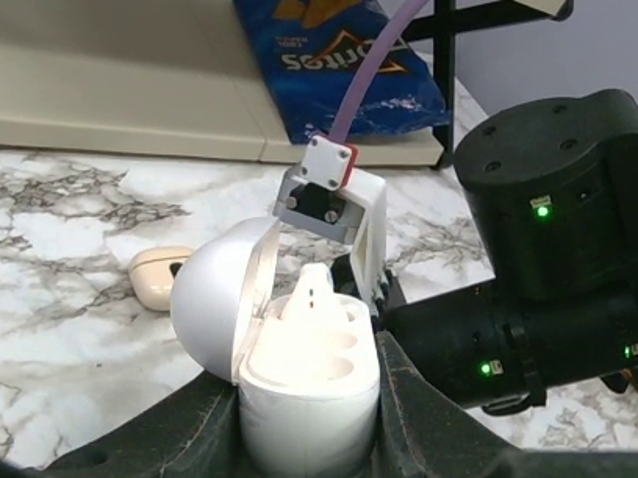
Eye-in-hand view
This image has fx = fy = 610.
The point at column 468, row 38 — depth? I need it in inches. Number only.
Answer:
39.3
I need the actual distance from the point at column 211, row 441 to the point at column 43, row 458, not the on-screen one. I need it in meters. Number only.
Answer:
0.276
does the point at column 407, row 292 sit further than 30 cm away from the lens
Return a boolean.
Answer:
true
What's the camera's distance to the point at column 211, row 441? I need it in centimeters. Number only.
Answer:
8.4
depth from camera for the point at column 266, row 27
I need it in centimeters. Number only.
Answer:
66.0
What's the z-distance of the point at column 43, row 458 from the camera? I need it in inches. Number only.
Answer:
12.3
